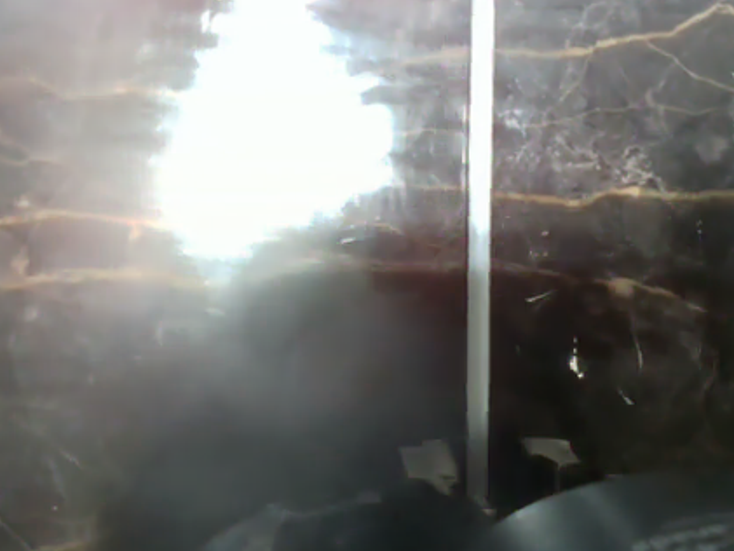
For this image, determine the depth of the thin white stick. [millimetres]
If something is missing from the image, reply "NOT_FOUND".
208 millimeters
How far away does the spot at (612, 276) sit from the point where this was shot (millimetres)?
212 millimeters
